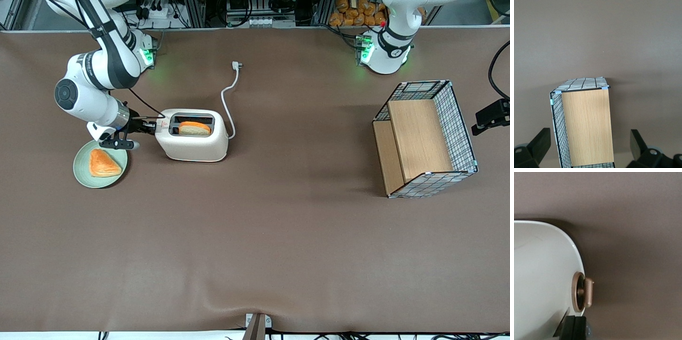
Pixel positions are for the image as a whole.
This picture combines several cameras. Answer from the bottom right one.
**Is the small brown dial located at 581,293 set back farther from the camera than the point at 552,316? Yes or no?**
yes

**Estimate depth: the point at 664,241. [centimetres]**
22.6 centimeters

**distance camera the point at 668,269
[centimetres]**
23.6 centimeters

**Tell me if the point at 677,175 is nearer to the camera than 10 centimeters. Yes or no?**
no

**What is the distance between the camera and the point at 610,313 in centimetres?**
26.8 centimeters

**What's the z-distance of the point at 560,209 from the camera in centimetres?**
23.1 centimeters

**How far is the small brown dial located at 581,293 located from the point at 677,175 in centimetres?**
14.0 centimeters

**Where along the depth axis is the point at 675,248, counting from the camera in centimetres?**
22.6 centimeters

